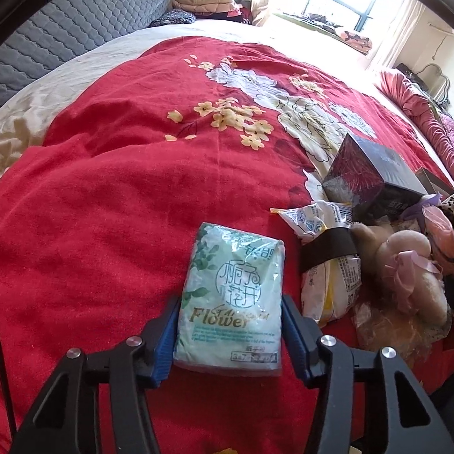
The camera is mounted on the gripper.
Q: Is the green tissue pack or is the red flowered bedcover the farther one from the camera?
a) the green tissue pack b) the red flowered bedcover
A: b
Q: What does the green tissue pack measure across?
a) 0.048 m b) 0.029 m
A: a
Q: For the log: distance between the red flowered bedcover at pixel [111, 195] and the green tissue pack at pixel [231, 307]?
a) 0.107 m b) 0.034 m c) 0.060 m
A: a
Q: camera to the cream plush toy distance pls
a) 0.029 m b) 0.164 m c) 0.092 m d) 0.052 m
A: c
